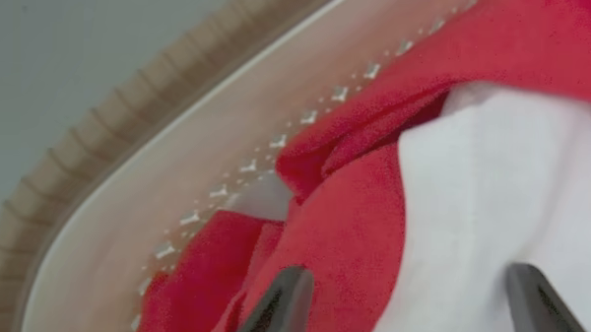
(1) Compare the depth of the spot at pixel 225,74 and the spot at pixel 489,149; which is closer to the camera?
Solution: spot at pixel 489,149
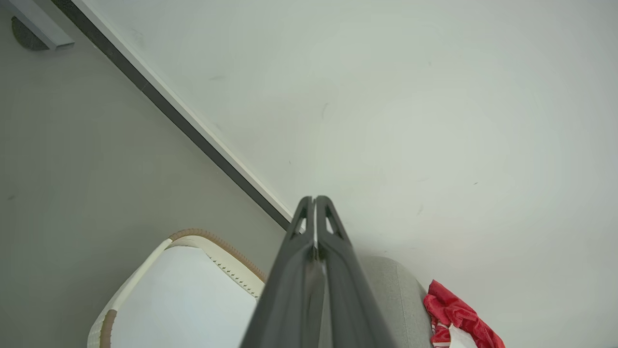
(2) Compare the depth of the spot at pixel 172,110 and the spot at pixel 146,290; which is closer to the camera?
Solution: spot at pixel 146,290
